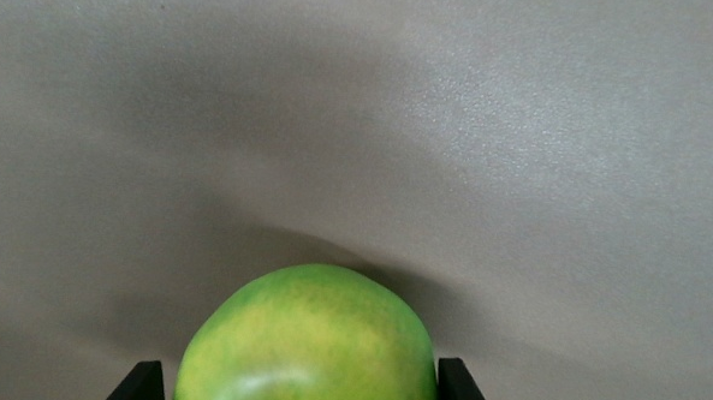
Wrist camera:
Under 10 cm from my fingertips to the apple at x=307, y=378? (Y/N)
Y
